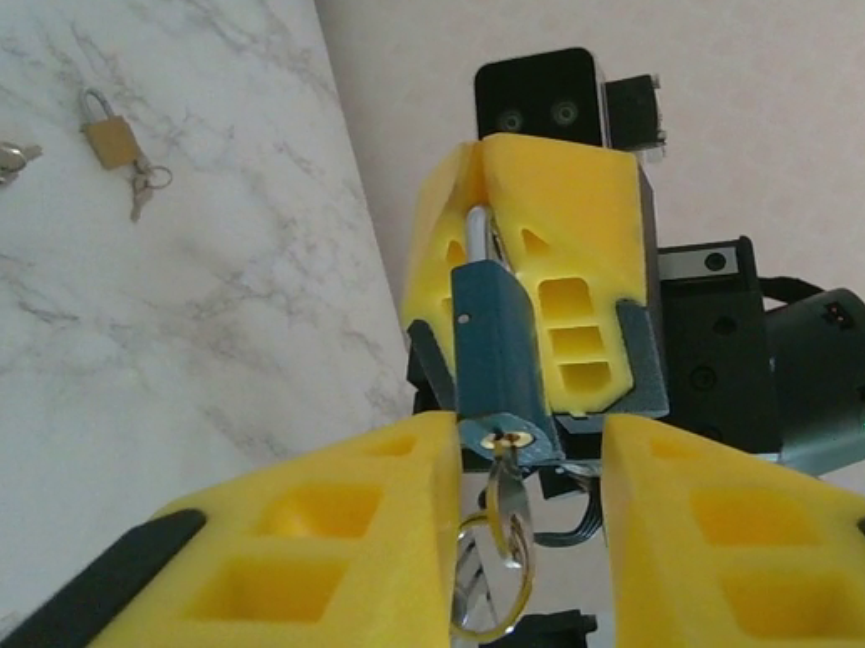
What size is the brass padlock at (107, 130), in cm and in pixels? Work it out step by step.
Real span ≈ 4.5 cm
Opposite edges: (85, 91), (126, 164)
Span in pixels = √((126 - 85)² + (164 - 91)²) = 84 px
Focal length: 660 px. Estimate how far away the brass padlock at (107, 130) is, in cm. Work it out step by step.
Distance = focal length × real span / span in pixels = 660 × 4.5 / 84 = 35.4 cm
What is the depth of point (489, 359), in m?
0.094
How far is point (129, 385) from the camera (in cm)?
31.0
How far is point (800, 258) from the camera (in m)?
0.742
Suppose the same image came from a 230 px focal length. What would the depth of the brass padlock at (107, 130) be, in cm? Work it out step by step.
Distance = focal length × real span / span in pixels = 230 × 4.5 / 84 = 12.3 cm
